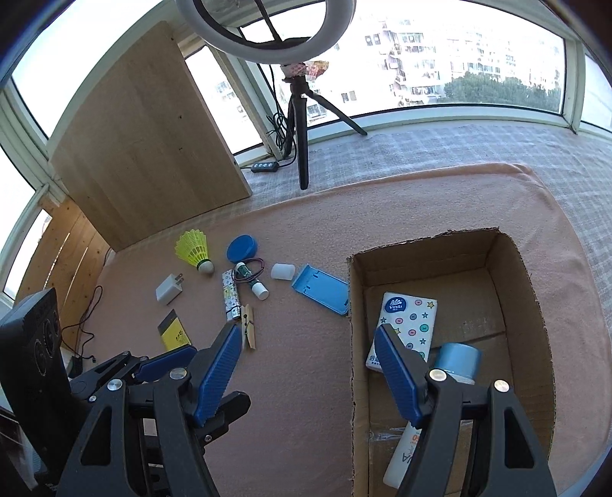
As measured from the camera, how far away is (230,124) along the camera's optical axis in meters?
0.459

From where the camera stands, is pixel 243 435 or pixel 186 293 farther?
pixel 186 293

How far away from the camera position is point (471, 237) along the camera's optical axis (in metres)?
0.188

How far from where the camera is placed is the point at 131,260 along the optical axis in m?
0.516

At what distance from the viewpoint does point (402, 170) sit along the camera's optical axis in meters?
0.341

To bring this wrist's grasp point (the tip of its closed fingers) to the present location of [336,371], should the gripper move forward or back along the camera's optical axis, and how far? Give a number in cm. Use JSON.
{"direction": "forward", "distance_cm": 9.8}

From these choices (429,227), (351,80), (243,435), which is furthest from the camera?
(351,80)

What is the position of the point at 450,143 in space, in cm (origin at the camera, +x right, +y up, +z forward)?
(27.4, 23.4, 34.8)

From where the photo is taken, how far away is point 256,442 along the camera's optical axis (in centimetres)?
20.7

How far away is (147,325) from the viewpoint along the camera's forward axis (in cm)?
36.2

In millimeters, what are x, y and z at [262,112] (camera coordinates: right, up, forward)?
(-89, 303, 392)

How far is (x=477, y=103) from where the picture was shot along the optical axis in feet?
1.169

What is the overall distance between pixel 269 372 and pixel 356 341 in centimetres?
12.1

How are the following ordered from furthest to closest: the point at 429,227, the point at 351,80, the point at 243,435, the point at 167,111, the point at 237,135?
the point at 237,135, the point at 351,80, the point at 167,111, the point at 429,227, the point at 243,435

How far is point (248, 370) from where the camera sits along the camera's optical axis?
0.258m

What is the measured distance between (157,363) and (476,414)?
0.677 feet

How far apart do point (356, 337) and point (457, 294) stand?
4.97 inches

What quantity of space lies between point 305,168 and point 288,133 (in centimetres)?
10.2

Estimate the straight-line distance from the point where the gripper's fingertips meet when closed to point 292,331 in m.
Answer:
0.145

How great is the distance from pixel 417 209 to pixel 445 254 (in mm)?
107

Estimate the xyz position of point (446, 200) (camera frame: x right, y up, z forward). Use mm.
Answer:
(197, 91, 284)

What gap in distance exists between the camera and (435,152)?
1.135 feet

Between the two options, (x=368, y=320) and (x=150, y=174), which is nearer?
(x=368, y=320)

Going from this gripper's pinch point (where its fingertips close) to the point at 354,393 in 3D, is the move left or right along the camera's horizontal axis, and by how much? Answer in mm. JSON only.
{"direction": "right", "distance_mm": 34}

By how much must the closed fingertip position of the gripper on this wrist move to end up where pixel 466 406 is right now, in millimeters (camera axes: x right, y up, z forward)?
(54, -13, -72)

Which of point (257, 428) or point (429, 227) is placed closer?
point (257, 428)

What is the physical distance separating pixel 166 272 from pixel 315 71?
1.511 ft
